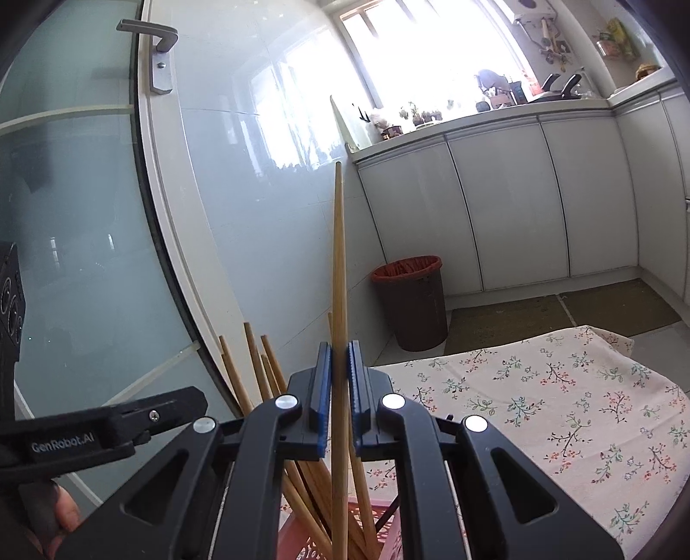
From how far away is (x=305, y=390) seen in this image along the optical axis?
0.291ft

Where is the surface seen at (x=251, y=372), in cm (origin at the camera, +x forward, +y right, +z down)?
(36.9, -13.3, 13.1)

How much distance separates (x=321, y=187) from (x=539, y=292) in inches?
37.58

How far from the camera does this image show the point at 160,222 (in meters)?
0.28

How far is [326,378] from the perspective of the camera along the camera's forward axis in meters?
0.09

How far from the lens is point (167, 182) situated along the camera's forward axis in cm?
28.4

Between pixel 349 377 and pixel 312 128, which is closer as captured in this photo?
pixel 349 377

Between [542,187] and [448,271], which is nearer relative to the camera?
[542,187]

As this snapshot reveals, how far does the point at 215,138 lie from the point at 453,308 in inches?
42.20

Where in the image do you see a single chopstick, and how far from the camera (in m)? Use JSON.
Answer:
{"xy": [340, 267], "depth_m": 0.135}

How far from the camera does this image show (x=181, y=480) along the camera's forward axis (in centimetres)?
4.2

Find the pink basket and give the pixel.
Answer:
(302, 546)

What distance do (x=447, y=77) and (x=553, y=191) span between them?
1062mm

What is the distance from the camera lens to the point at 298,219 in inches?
27.70

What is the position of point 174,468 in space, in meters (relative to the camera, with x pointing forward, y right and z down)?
(0.048, -0.044, 0.049)

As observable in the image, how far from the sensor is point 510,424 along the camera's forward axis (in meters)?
0.23

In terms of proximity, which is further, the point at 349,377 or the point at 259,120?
the point at 259,120

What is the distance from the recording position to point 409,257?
43.19 inches

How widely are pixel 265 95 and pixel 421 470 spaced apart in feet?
2.90
